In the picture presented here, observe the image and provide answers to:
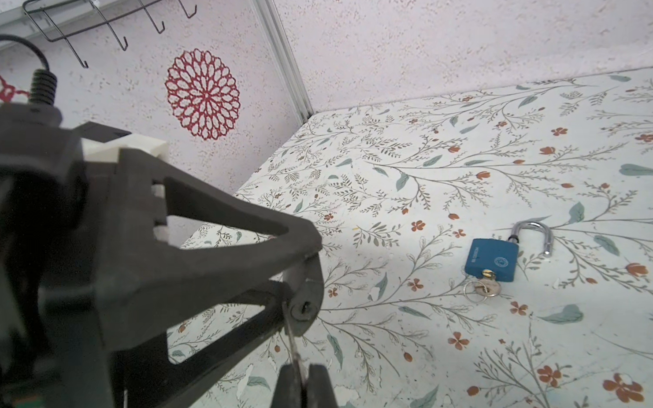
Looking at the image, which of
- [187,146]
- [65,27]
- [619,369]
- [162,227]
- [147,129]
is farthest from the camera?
[187,146]

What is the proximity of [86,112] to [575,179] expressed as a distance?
680mm

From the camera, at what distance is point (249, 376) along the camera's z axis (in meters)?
0.283

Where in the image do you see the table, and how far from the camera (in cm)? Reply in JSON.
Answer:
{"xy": [480, 392], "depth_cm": 21.5}

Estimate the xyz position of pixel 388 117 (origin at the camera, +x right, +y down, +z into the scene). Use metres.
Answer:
(0.119, -0.159, 0.601)

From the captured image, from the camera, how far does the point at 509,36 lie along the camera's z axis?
1.723ft

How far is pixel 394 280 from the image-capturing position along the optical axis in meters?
0.311

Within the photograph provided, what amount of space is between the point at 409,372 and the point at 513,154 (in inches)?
11.48

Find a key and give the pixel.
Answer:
(291, 337)

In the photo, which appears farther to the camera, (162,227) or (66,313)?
(162,227)

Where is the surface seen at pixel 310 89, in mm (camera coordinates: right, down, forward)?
(-45, -286, 802)

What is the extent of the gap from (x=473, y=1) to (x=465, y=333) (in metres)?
0.512

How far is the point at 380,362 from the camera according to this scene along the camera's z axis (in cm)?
25.3

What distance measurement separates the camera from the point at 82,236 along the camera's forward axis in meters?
0.067

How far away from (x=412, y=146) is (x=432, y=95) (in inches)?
8.42

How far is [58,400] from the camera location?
6.6 centimetres

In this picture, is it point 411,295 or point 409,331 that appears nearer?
point 409,331

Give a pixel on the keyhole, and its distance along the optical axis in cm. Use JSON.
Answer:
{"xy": [304, 309], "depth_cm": 12.2}

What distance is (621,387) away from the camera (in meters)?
0.195

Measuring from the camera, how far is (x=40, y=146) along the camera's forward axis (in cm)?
6.6

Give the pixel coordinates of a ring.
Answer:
[473, 290]

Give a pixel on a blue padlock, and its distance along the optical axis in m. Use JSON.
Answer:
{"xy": [491, 261], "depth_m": 0.274}
